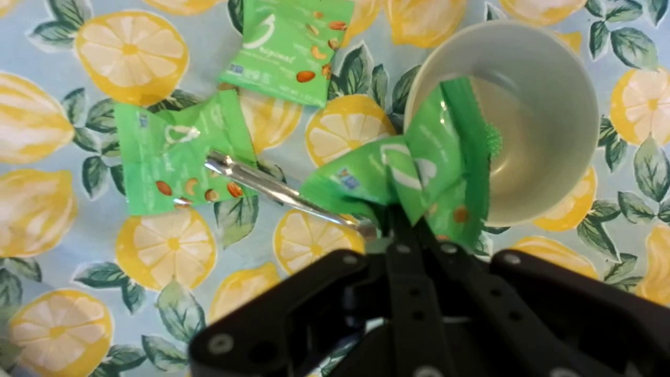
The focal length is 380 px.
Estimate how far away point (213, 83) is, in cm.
30.7
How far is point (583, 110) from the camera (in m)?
0.286
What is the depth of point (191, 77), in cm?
30.5
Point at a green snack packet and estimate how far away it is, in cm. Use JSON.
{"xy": [168, 139], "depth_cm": 28.8}
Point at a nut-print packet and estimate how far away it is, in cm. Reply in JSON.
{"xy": [420, 170], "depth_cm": 15.2}
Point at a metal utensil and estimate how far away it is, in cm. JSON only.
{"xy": [245, 174], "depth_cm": 31.1}
